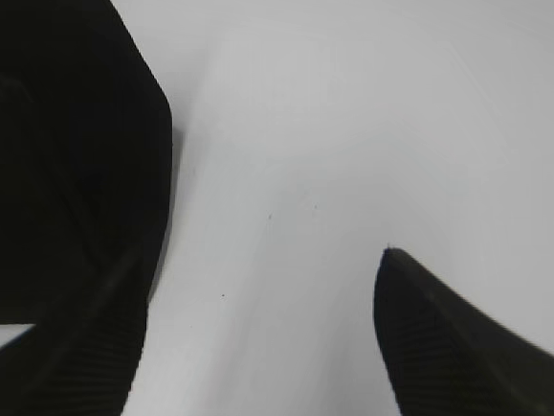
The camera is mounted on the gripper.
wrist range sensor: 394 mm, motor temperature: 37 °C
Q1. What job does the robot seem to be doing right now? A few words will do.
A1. Unclear; nothing is being gripped

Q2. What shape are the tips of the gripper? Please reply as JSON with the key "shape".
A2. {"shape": "rounded"}

Q3. From where this photo was taken, how far away is the black mass near (55,123)? No need to be exact.
A3. ~18 centimeters

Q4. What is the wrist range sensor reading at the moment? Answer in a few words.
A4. 394 mm

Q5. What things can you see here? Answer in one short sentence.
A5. There is a black object on a pale surface with a few tiny specks, and two blurry dark gripper fingers.

